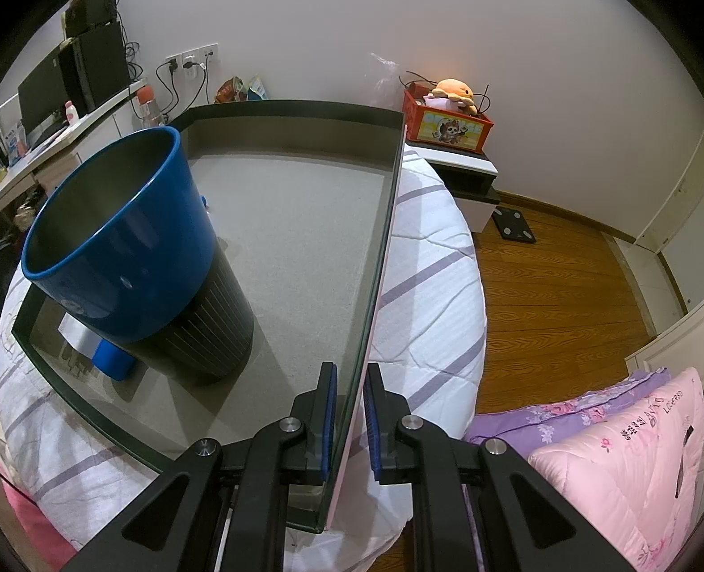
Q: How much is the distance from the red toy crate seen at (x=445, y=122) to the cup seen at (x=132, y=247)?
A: The 3D distance between the red toy crate seen at (x=445, y=122) and the cup seen at (x=132, y=247) comes to 110 cm.
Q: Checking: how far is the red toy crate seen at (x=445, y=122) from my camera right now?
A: The camera sees the red toy crate seen at (x=445, y=122) at a depth of 87 cm.
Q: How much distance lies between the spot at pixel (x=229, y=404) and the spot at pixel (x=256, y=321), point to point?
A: Straight-line distance, the spot at pixel (x=229, y=404) to the spot at pixel (x=256, y=321): 5 cm.
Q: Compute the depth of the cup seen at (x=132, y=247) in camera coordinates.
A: Measured from the camera, the cup seen at (x=132, y=247) is 5 cm away.
